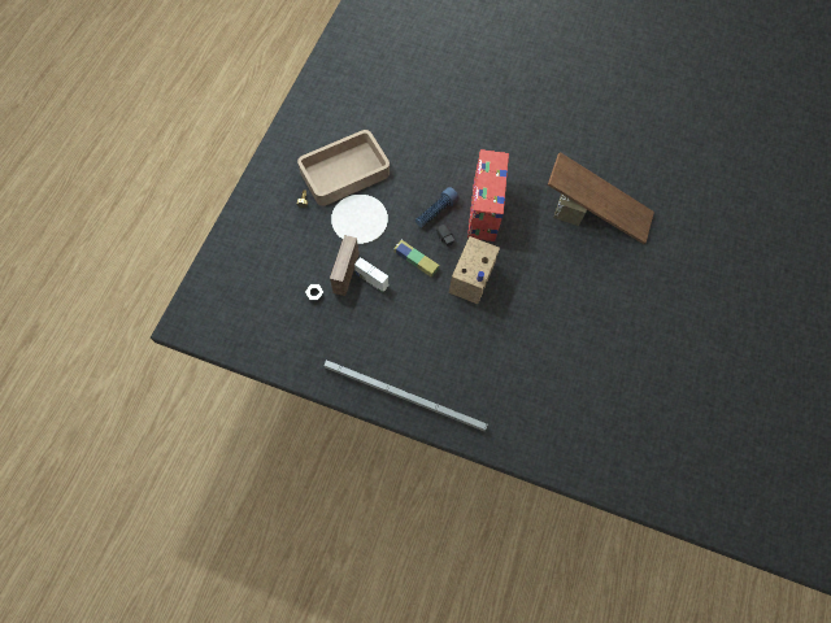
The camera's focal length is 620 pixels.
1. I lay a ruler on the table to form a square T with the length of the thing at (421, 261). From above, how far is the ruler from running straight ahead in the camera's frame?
around 36 degrees
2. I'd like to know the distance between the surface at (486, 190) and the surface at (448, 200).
around 0.097 metres
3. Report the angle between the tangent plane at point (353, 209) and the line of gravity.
around 90 degrees
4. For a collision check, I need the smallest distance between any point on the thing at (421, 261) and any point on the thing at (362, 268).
around 0.058 metres
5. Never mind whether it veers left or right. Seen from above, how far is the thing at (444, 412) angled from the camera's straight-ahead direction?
around 73 degrees
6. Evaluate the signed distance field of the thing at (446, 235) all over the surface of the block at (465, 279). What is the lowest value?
around 0.028 metres
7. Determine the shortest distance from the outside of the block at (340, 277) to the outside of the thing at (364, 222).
around 0.017 metres
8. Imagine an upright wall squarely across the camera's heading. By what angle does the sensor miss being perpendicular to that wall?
around 22 degrees
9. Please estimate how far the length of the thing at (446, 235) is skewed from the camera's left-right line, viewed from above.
around 62 degrees
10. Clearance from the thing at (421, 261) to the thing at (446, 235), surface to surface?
around 0.042 metres
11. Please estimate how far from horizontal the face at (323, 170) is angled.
around 0 degrees
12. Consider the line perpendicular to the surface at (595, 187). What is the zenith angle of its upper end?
around 21 degrees
